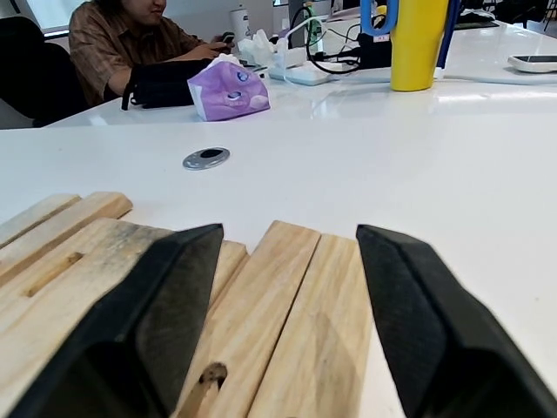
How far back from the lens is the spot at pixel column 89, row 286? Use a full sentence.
The camera sees the spot at pixel column 89, row 286 at a depth of 147 mm.
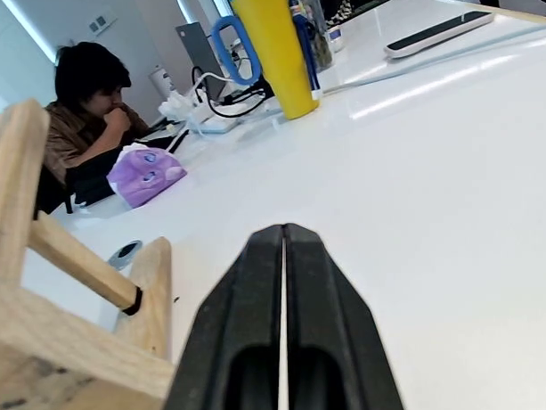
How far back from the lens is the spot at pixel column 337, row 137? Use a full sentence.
The camera sees the spot at pixel column 337, row 137 at a depth of 366 mm.
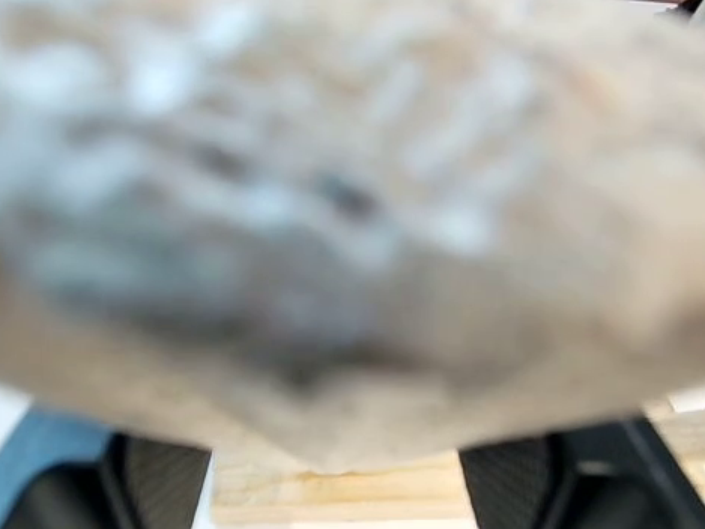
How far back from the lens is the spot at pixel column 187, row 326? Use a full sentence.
The camera sees the spot at pixel column 187, row 326 at a depth of 43 mm.
